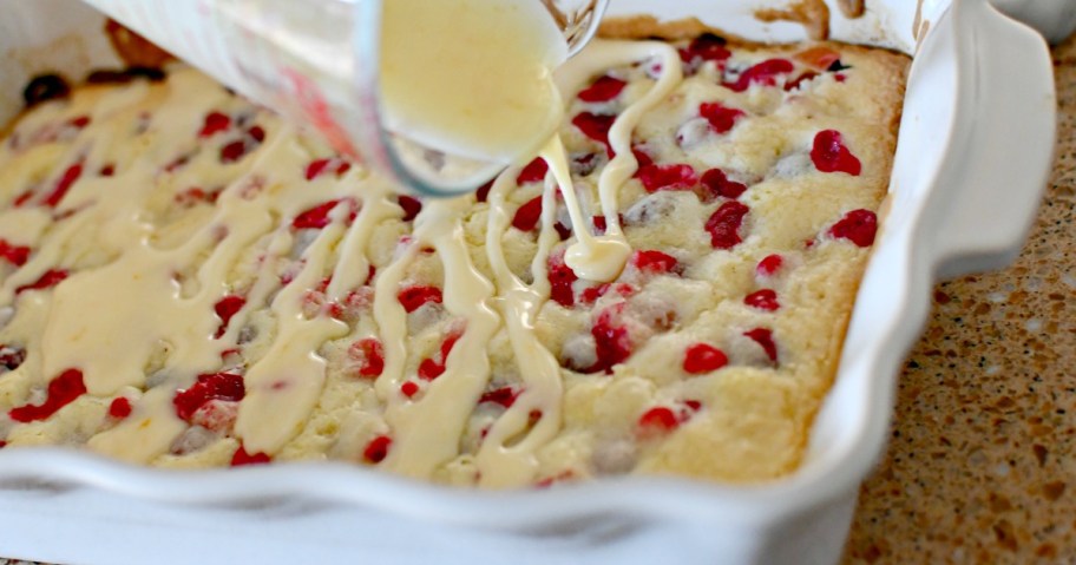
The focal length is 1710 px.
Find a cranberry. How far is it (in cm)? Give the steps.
Position in the image: (53, 398)
Endpoints: (17, 421), (81, 378)
Span in pixels = √((81 - 17)² + (421 - 378)²) = 77 px
Real span ≈ 2.0 cm
Distance = focal length × real span / span in pixels = 1710 × 2.0 / 77 = 44.4 cm
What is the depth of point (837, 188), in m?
0.43
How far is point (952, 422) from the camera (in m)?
0.41
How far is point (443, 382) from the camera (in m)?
0.41
